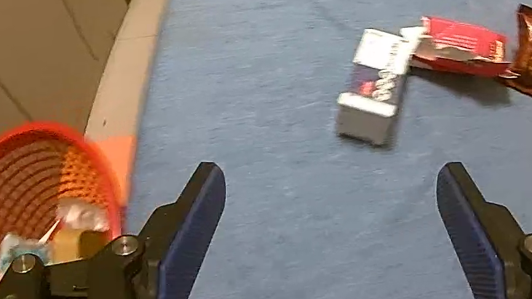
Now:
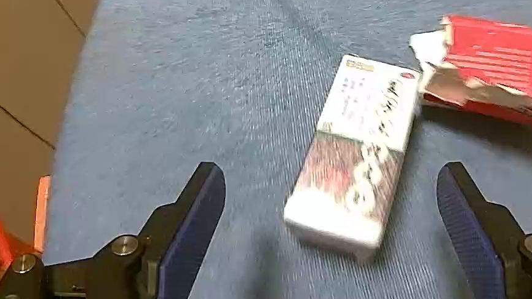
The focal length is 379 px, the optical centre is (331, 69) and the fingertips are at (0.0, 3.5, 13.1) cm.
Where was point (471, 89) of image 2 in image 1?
[439, 50]
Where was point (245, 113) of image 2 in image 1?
[300, 64]
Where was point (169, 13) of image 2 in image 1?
[236, 3]
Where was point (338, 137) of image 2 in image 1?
[366, 66]
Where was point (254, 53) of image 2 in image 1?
[302, 32]
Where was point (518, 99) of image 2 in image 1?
[467, 55]
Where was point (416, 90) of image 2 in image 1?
[407, 50]
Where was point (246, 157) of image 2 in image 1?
[301, 89]
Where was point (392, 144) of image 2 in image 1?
[395, 72]
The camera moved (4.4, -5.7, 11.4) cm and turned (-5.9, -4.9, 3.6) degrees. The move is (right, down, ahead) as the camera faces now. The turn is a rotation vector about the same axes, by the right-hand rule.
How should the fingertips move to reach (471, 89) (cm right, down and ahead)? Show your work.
In image 1: (439, 50)
Lens distortion: small
Corrected for the turn = (439, 50) rotated by (5.9, 4.9, -3.6) degrees = (474, 1)
Parallax in y = 1 - 89 = -88 px
Pixels from centre = 1 - 69 = -68 px
Depth = (focal length × move down - pixels from centre × move ahead) / parallax = (379 × (-5.7) - (-68) × 11.4) / (-88) = (-2160.3 - (-775.2)) / (-88) = -1385.1 / (-88) = 15.7 cm
Right of the camera ≈ 6.1 cm
Down from the camera ≈ 0.9 cm
From the fingertips = (right, down, depth) - fingertips = (6.1, 0.9, 15.7) - (0.0, 3.5, 13.1) = (6.1, -2.6, 2.6) cm
Between the fingers? no
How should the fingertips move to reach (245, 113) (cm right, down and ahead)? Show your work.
In image 1: (300, 64)
Lens distortion: small
Corrected for the turn = (300, 64) rotated by (5.9, 4.9, -3.6) degrees = (331, 26)
Parallax in y = 26 - 113 = -87 px
Pixels from centre = 26 - 69 = -43 px
Depth = (focal length × move down - pixels from centre × move ahead) / parallax = (379 × (-5.7) - (-43) × 11.4) / (-87) = (-2160.3 - (-490.2)) / (-87) = -1670.1 / (-87) = 19.2 cm
Right of the camera ≈ -4.5 cm
Down from the camera ≈ 2.3 cm
From the fingertips = (right, down, depth) - fingertips = (-4.5, 2.3, 19.2) - (0.0, 3.5, 13.1) = (-4.5, -1.2, 6.1) cm
Between the fingers? no
